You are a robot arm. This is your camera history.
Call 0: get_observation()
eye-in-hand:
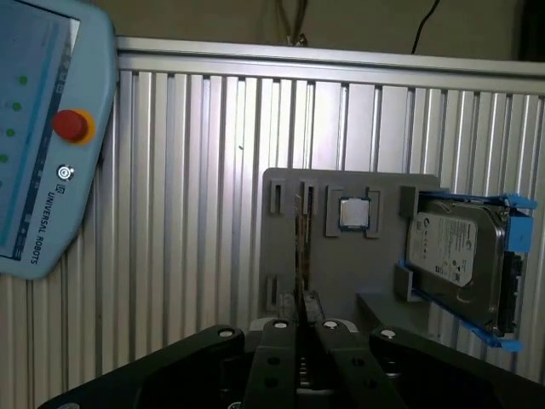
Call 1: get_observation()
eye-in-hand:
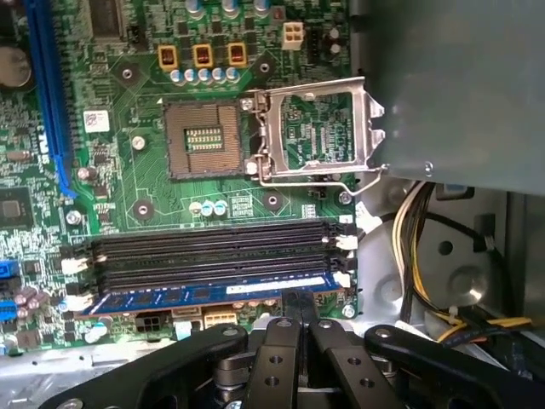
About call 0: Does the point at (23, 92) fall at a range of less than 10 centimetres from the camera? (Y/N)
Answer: N.
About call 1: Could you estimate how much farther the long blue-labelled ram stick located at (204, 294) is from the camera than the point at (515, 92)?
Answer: About 9.2 centimetres.
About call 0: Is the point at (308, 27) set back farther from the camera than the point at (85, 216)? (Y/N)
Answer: Y.
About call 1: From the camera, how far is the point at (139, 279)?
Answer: It's 19.3 centimetres away.
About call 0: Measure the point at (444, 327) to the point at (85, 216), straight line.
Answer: About 45.2 centimetres.
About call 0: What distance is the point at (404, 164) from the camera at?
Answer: 39.6 centimetres or so.
